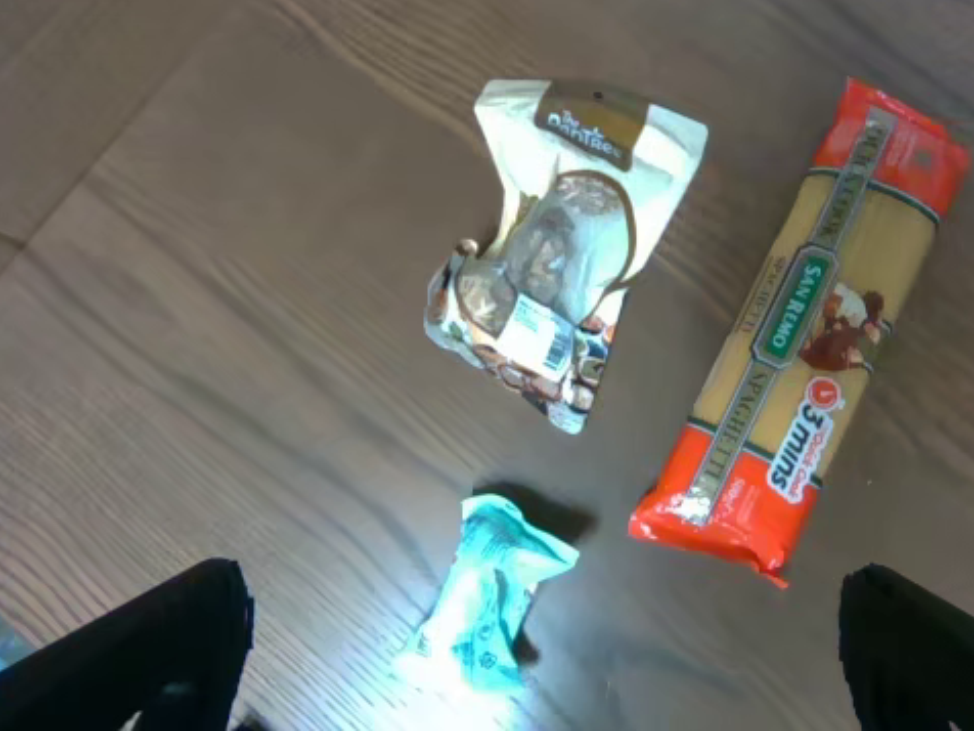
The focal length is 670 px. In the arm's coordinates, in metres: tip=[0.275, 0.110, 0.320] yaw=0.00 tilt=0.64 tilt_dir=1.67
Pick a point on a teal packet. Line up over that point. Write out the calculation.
Teal packet: at (459, 656)
Spot straight below the gripper: (575, 512)
Error right in the image ~ -0.065 m
Error up in the image ~ -0.080 m
Image right, in the arm's axes = (cos(yaw), sin(yaw)) = (cos(0.00), sin(0.00)) = (1.000, 0.000)
Image up, in the arm's axes = (-sin(yaw), cos(yaw)) = (0.000, 1.000)
Move = error right * image right + error up * image up = -0.065 * (1.000, 0.000) + (-0.080) * (0.000, 1.000) = (-0.065, -0.080) m
Goal = tip + move = (0.275, 0.110) + (-0.065, -0.080) = (0.210, 0.030) m
Distance to move = sqrt((-0.065)**2 + (-0.080)**2) = 0.103 m
Lined up to begin with (within 0.02 m)? 0.103 >= 0.02, so no
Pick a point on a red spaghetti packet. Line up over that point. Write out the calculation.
Red spaghetti packet: at (727, 506)
Spot straight below the gripper: (575, 512)
Error right in the image ~ 0.088 m
Error up in the image ~ 0.005 m
Image right, in the arm's axes = (cos(yaw), sin(yaw)) = (cos(0.00), sin(0.00)) = (1.000, 0.000)
Image up, in the arm's axes = (-sin(yaw), cos(yaw)) = (0.000, 1.000)
Move = error right * image right + error up * image up = 0.088 * (1.000, 0.000) + 0.005 * (0.000, 1.000) = (0.088, 0.005) m
Goal = tip + move = (0.275, 0.110) + (0.088, 0.005) = (0.363, 0.115) m
Distance to move = sqrt(0.088**2 + 0.005**2) = 0.088 m
Lined up to begin with (within 0.02 m)? 0.088 >= 0.02, so no
